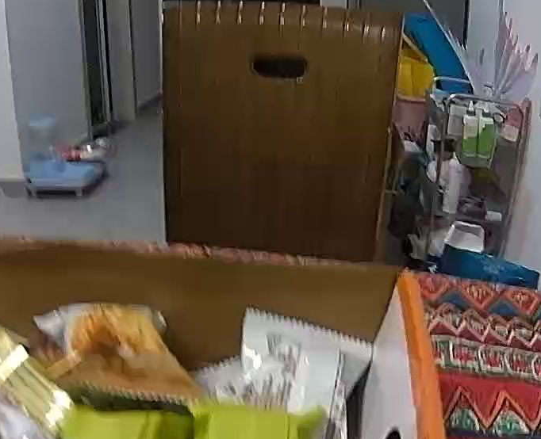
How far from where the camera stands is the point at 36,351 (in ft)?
0.970

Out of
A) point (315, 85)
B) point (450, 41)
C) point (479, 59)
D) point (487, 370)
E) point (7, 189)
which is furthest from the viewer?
point (7, 189)

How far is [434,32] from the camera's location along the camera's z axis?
7.434 ft

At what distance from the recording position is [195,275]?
0.910 feet

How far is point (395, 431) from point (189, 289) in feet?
0.402

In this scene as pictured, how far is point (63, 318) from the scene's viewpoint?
247 mm

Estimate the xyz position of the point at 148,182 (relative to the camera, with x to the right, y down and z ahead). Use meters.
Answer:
(-0.586, -0.189, 2.850)

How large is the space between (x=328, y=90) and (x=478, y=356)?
684 millimetres

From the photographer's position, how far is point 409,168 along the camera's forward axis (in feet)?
6.977

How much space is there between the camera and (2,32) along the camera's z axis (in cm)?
236.4

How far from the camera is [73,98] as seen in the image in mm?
3147

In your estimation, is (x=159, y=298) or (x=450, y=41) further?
(x=450, y=41)

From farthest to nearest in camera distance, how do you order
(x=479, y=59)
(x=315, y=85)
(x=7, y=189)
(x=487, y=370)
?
(x=7, y=189)
(x=479, y=59)
(x=315, y=85)
(x=487, y=370)

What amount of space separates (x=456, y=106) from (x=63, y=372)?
5.449 ft

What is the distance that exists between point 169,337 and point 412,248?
1.770 meters

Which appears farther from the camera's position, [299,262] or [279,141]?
[279,141]

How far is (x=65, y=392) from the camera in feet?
0.720

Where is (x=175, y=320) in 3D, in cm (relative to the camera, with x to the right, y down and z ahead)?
(-4.7, 5.0, 28.5)

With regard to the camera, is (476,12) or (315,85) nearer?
(315,85)

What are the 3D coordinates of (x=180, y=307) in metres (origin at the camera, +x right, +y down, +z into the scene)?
(-0.044, 0.042, 0.283)

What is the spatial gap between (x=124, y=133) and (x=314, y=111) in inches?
115.67

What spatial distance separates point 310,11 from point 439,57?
1.451 meters

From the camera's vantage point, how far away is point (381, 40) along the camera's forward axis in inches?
36.55
